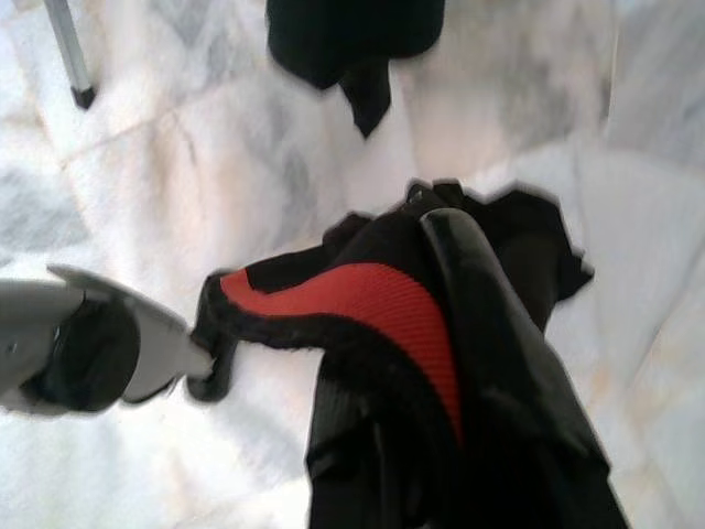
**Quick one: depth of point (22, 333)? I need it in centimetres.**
About 25.9cm

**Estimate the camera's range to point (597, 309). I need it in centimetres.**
About 64.6cm

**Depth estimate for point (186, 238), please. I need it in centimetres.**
About 68.2cm

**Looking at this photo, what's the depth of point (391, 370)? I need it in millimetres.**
About 79mm

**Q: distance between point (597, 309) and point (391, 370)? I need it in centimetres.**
About 66.8cm

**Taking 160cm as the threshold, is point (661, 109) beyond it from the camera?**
No

